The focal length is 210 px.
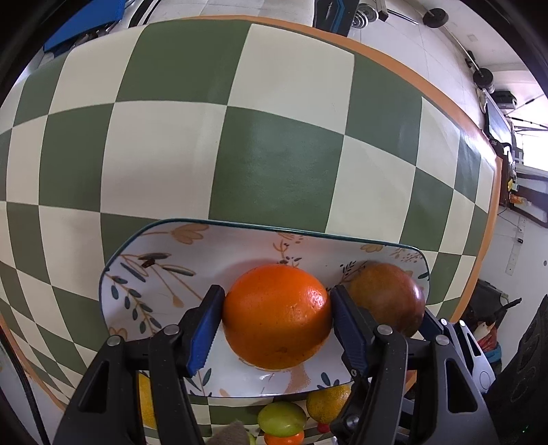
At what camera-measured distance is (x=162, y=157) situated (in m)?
0.11

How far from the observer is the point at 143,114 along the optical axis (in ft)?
0.31

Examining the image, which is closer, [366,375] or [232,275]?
[366,375]

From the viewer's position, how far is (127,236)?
0.12 meters

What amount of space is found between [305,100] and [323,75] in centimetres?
2.6

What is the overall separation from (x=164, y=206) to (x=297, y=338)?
107 millimetres

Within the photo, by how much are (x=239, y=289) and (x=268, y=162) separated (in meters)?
0.08

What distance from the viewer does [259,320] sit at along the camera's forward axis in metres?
0.10

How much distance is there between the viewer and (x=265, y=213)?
13.2cm

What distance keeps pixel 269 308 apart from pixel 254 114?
10.9 centimetres

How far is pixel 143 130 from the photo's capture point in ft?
0.32

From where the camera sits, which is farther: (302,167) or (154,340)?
(302,167)

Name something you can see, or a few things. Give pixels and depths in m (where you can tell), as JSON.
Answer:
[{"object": "yellow-orange citrus", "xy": [328, 402], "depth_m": 0.171}, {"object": "orange", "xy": [277, 314], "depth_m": 0.095}, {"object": "floral plate", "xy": [144, 274], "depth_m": 0.108}, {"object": "green fruit", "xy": [281, 417]}]

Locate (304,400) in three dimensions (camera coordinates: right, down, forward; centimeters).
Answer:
(3.9, 22.8, 21.6)

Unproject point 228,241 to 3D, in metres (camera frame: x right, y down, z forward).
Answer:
(-0.025, 0.004, 0.110)

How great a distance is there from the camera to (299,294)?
10.0cm

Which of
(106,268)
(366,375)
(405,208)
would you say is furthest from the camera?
(405,208)

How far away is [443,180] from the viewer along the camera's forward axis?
162 mm
